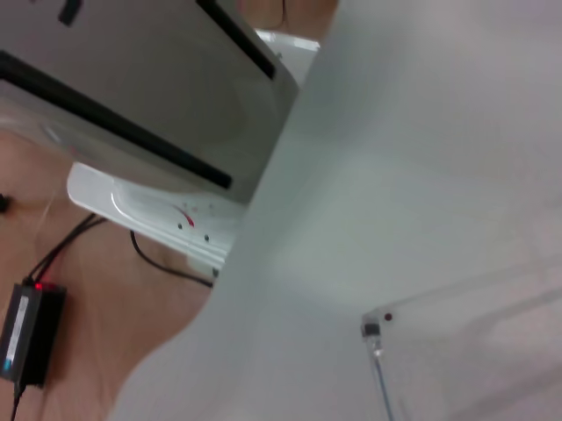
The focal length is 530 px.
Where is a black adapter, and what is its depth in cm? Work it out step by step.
Location: (26, 338)
Edge pixels: (16, 384), (41, 283)
Size in the image = √((41 − 16)² + (384 − 283)²) = 104 px
Actual size ≈ 21.0 cm
Distance from the camera = focal length × actual size ÷ size in the image = 530 × 21.0 ÷ 104 = 107.0 cm
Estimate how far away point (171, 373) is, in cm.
25.7
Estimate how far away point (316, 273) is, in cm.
24.3
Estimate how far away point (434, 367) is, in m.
0.22
